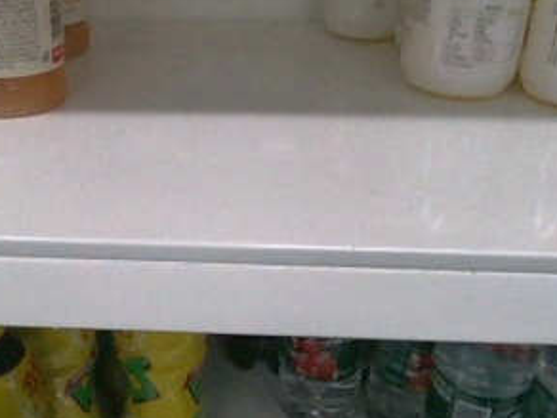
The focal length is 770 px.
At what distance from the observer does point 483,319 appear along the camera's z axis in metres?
0.307

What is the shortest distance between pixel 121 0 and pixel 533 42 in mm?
299

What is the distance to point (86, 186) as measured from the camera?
0.333 meters

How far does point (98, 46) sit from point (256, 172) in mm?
221

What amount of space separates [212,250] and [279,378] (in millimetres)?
397

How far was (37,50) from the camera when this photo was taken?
0.390 metres

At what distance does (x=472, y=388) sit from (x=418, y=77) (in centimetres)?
20.6

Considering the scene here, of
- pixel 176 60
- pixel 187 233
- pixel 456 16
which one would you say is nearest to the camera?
pixel 187 233

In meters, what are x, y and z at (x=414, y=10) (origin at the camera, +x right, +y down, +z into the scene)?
(0.074, -0.110, 0.441)

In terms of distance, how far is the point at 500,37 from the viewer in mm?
427

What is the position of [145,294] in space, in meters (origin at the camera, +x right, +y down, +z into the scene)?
(-0.052, 0.034, 0.295)

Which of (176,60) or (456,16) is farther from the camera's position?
(176,60)

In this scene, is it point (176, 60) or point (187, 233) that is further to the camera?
point (176, 60)

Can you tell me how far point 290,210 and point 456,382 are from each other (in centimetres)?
24.9

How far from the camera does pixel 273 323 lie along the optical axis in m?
0.302

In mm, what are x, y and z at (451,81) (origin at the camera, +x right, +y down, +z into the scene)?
(93, -70, 439)

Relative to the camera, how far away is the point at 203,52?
20.18 inches

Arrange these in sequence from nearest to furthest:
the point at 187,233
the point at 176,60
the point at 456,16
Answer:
the point at 187,233 < the point at 456,16 < the point at 176,60

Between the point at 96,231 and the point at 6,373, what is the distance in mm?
166

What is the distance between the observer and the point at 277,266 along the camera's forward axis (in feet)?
0.979

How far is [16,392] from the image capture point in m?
0.419

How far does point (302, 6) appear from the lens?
0.586m
